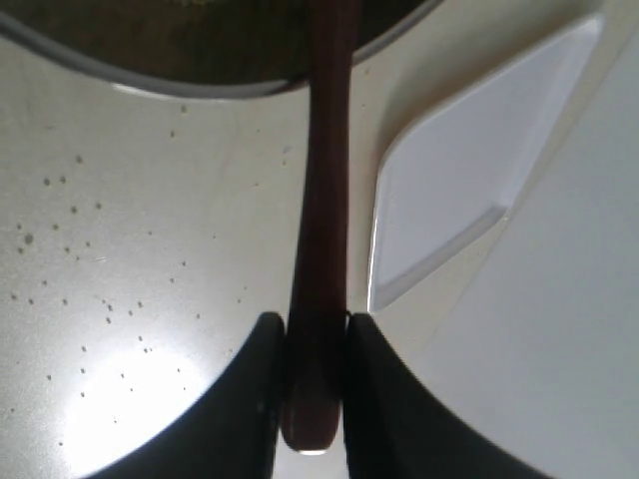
depth of the spot at x=345, y=345: 11 cm
closer: the spot at x=300, y=328 or the spot at x=633, y=418: the spot at x=300, y=328
deeper object, the spot at x=286, y=392 vs the spot at x=620, y=361: the spot at x=620, y=361
more distant: the spot at x=384, y=307 or the spot at x=88, y=458: the spot at x=384, y=307
the spot at x=620, y=361 distance from the spot at x=88, y=458: 54 cm
Distance (the spot at x=384, y=307, the spot at x=633, y=418): 34 cm
